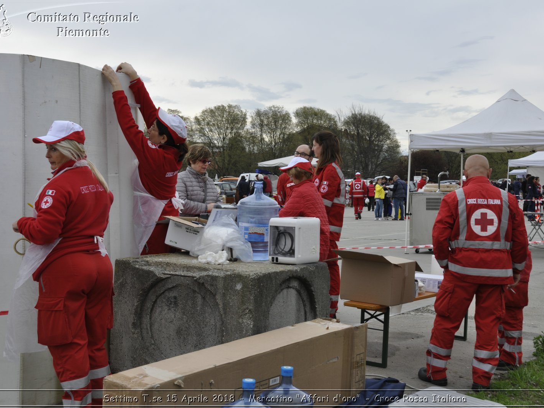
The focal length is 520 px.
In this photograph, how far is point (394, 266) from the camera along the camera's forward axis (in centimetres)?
482

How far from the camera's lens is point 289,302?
385 cm

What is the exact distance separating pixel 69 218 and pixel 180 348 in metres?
1.26

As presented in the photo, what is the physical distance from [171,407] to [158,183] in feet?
7.67

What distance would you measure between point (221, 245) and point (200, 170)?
1.89 m

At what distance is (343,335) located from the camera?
133 inches

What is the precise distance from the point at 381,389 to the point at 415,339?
236 cm

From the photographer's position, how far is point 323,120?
6897 centimetres

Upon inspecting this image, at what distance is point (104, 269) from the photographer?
3408mm

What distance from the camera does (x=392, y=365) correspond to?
4976 mm

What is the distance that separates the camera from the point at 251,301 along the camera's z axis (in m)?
3.42

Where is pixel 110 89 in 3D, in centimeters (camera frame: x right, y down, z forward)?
(-133, -94, 433)

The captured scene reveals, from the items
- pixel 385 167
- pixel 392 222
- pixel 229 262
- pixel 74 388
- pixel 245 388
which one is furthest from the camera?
pixel 385 167

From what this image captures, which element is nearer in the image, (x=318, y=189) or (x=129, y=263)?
(x=129, y=263)

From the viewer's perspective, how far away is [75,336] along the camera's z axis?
3270 millimetres

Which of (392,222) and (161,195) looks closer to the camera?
(161,195)

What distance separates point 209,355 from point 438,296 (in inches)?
96.6

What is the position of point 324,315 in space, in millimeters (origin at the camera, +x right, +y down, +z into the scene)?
(418, 890, 4166)

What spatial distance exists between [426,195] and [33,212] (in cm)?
998

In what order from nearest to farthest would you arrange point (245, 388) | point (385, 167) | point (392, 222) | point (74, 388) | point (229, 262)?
1. point (245, 388)
2. point (74, 388)
3. point (229, 262)
4. point (392, 222)
5. point (385, 167)

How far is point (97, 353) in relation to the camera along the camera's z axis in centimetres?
348

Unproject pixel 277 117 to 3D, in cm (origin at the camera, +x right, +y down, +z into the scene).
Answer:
(77, -1144, 6882)

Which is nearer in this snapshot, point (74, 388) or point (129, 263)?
point (74, 388)
